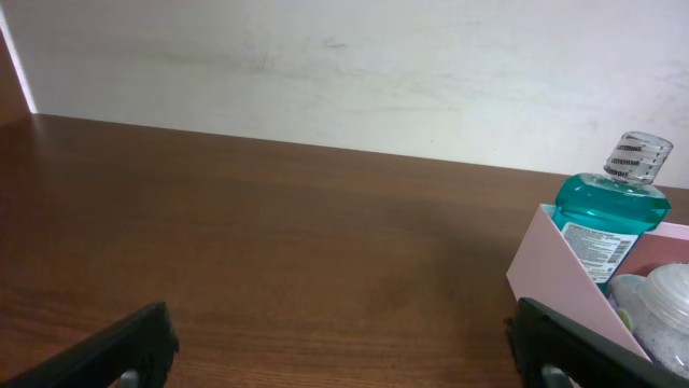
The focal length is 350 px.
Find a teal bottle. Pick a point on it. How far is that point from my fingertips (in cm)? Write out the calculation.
Where the fingertips would meet: at (342, 318), depth ≈ 9.5 cm
Teal bottle: at (610, 206), depth ≈ 27.5 cm
Forward = object depth - fingertip depth = 27.5 - 9.5 = 18.0 cm
Right of the fingertips ≈ 21.2 cm
Down from the fingertips ≈ -2.4 cm
Total distance = √(forward² + right² + down²) = √(18.0² + 21.2² + (-2.4)²) = 27.9 cm
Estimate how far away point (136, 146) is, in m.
0.545
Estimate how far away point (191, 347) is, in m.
0.264
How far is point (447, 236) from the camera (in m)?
0.425
